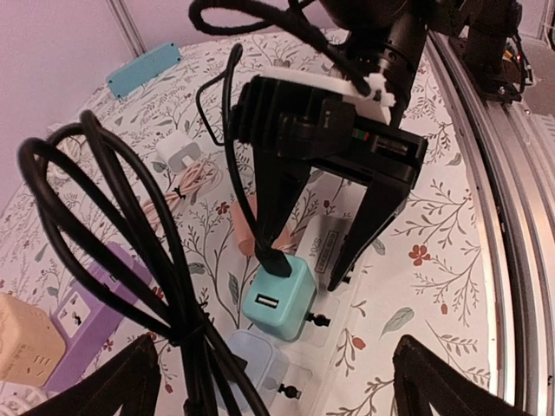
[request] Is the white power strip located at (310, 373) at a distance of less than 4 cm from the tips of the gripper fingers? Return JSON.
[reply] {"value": false}
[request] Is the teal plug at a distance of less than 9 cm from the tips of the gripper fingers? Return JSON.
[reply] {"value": true}
